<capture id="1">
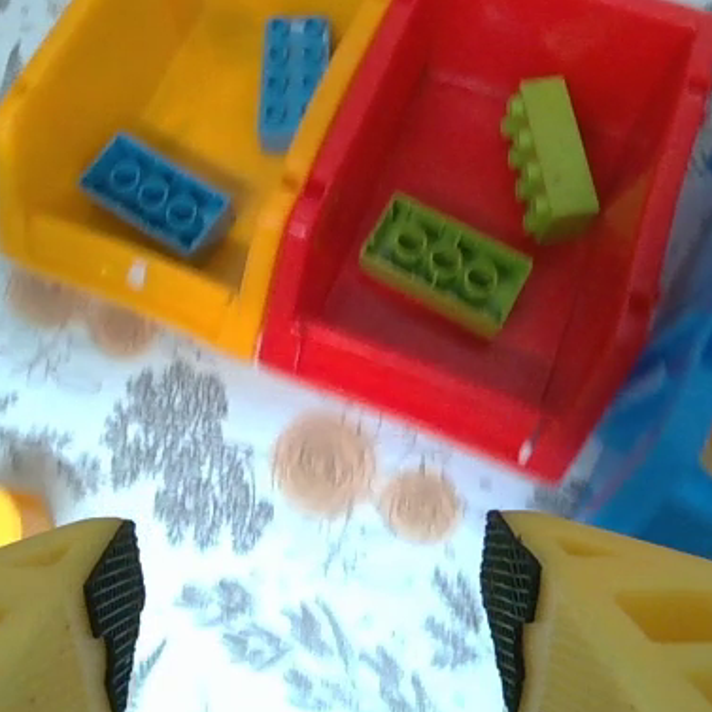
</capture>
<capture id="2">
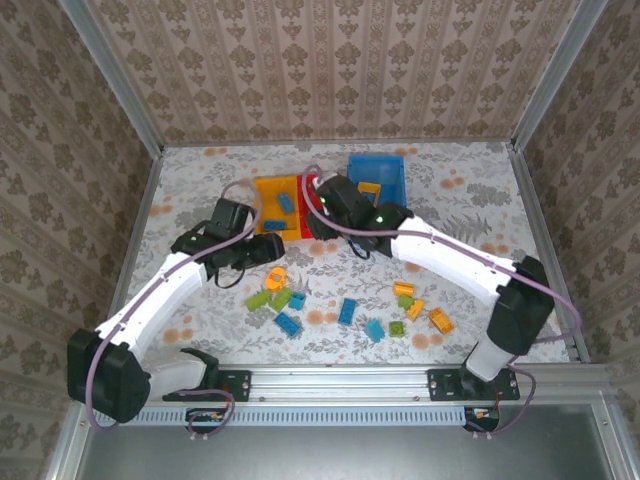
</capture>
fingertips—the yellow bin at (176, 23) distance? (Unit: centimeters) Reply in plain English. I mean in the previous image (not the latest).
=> 30.9 cm.
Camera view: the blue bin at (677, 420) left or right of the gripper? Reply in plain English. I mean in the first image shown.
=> I'd say right.
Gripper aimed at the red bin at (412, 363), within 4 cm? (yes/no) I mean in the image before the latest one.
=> no
